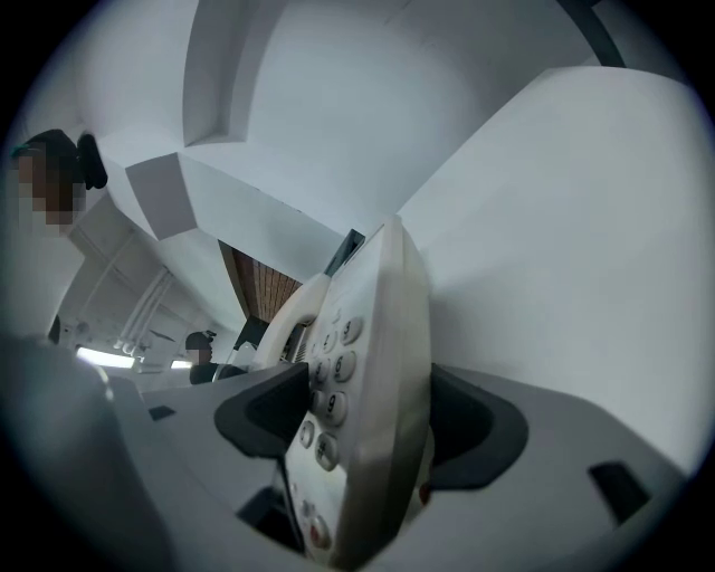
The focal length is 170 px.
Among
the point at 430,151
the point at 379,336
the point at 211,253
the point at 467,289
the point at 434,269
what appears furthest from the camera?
the point at 211,253

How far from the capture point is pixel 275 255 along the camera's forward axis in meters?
0.614

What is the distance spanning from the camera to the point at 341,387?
0.071m

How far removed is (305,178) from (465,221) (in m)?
0.516

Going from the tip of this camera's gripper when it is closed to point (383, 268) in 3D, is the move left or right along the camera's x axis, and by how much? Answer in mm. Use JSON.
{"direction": "right", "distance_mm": 22}

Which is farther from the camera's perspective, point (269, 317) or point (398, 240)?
point (269, 317)

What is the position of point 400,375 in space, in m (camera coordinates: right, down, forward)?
(0.018, 0.039, 0.063)

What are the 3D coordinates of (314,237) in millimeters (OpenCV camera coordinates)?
(-132, -139, 504)

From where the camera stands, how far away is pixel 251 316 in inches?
57.71

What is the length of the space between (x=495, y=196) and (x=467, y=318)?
0.442 feet

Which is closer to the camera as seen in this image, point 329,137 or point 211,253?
point 329,137

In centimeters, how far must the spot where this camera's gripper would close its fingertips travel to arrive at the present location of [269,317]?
229.1

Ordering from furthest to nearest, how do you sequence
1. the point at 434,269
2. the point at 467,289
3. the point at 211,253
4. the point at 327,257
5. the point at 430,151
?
the point at 211,253 → the point at 327,257 → the point at 430,151 → the point at 434,269 → the point at 467,289

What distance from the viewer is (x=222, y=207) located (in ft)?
1.528

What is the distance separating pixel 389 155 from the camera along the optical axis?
1.344ft

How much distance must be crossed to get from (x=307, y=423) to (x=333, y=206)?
21.38 inches

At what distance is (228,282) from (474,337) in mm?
1512

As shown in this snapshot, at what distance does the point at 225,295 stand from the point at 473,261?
1.946 metres

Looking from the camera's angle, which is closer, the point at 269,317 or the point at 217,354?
the point at 269,317

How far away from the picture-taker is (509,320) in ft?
0.297

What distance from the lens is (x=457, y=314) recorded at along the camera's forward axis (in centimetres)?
13.2

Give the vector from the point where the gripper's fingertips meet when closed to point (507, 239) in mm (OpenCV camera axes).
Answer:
(134, -89, 6)

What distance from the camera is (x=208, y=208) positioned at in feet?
1.576

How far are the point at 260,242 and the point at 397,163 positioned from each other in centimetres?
53.7

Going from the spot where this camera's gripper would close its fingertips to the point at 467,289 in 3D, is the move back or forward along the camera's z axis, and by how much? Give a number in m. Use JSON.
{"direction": "forward", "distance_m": 0.027}

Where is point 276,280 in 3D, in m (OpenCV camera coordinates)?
(-0.614, -0.010, 1.212)

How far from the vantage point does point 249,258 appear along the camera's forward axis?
1.042 metres
